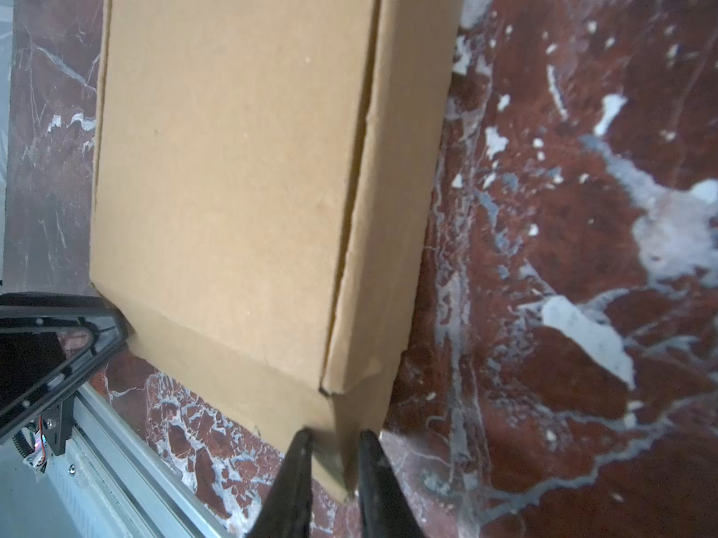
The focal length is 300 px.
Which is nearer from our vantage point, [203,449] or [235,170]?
[235,170]

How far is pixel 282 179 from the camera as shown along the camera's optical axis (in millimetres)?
83

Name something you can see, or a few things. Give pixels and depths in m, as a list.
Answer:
- box (228, 186): 0.093 m

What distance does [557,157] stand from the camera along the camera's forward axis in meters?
0.097

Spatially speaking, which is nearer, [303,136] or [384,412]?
[303,136]

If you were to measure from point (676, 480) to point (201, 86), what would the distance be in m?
0.173

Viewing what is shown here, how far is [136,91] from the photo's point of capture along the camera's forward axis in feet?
0.389

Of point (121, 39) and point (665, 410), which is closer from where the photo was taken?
point (665, 410)

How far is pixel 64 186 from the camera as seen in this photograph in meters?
0.297

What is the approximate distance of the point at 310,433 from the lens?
0.293ft

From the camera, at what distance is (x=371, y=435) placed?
89mm

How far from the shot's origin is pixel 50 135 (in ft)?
1.049

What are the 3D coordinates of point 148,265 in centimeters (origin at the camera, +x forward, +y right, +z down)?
(11.7, -8.7, -0.1)

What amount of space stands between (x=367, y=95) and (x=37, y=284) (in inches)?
19.30

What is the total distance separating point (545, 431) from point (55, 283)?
45.2cm

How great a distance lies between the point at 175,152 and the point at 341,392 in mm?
99

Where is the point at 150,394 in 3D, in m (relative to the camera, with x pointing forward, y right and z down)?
(0.209, -0.154, 0.087)

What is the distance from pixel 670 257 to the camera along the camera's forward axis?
0.282ft
